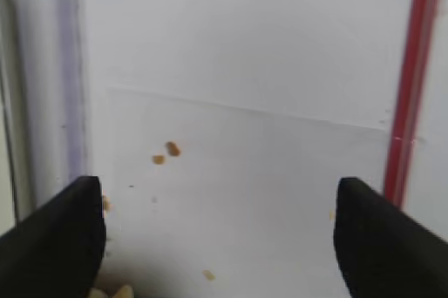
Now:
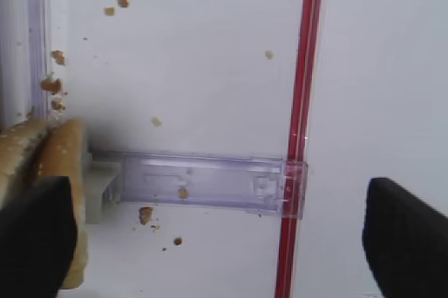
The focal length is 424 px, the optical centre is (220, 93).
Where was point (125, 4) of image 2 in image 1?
[176, 153]
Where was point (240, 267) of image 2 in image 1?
out of view
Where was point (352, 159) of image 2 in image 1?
out of view
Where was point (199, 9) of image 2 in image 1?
[262, 161]
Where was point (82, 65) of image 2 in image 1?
[127, 213]
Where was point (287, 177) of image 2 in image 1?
out of view
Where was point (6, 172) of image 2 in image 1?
out of view
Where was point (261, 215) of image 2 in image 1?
out of view
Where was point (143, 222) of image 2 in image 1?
out of view
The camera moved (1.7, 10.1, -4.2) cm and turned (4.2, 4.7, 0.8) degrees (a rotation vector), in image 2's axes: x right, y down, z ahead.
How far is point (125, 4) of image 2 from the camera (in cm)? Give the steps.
Same point in image 1: (176, 153)
Lens distortion: small
Corrected for the turn = (176, 153) rotated by (-4.2, -4.7, -0.8) degrees = (141, 187)
Disparity in y = 187 - 4 = 183 px
Pixels from centre = 187 - 93 = 94 px
Depth = (focal length × move down - pixels from centre × move ahead) / disparity = (424 × 10.1 - 94 × (-4.2)) / 183 = (4282.4 - (-394.8)) / 183 = 4677.2 / 183 = 25.6 cm
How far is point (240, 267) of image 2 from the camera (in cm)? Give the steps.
Same point in image 1: out of view, so can't triangulate
Estimated depth ≈ 29.2 cm
